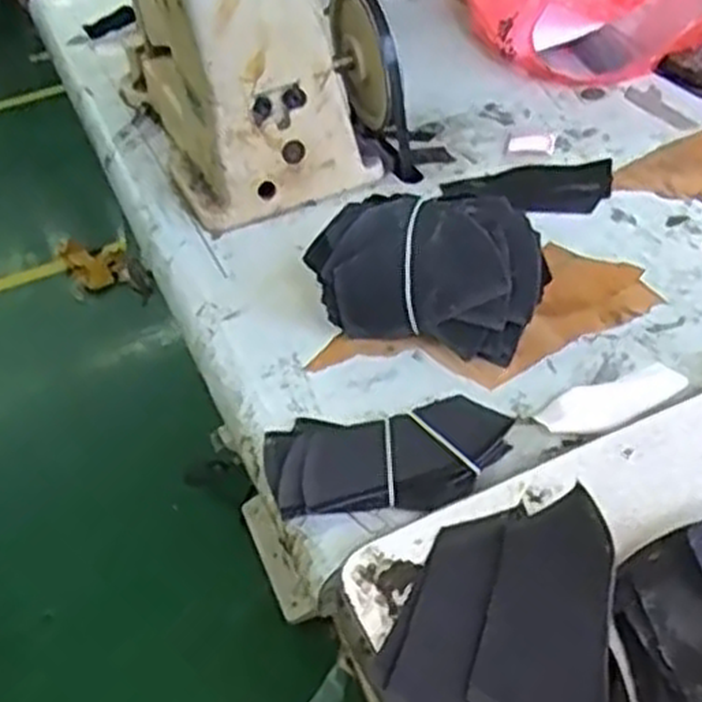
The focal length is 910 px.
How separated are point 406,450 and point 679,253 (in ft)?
0.914

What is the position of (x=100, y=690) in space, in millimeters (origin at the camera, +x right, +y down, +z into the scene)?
(-354, 483, 1291)

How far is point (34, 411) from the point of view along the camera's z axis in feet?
6.905

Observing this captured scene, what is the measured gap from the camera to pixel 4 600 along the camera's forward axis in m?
1.419

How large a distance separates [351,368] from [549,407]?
5.57 inches

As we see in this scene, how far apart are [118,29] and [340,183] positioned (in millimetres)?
527

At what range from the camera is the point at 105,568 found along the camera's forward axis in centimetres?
145.6

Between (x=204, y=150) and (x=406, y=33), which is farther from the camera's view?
(x=406, y=33)

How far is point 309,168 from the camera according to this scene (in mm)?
780

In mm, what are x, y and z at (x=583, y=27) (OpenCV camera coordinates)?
(237, -325, 923)

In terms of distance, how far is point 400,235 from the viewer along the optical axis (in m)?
0.591

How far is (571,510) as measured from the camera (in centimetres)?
44.1

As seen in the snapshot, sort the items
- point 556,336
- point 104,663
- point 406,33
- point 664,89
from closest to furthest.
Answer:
point 556,336
point 664,89
point 406,33
point 104,663

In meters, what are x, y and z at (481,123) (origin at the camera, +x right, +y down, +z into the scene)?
(0.124, -0.214, 0.863)

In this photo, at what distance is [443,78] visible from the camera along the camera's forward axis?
945mm

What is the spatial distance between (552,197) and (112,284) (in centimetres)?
160.9

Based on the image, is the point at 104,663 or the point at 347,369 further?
the point at 104,663

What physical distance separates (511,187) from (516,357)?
228 millimetres

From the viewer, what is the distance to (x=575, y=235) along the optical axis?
0.697 meters

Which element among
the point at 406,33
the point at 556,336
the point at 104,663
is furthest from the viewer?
the point at 104,663

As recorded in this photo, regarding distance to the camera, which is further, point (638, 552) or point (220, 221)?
point (220, 221)

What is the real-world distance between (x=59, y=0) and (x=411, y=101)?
0.667 meters

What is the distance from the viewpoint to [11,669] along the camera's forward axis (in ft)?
4.440
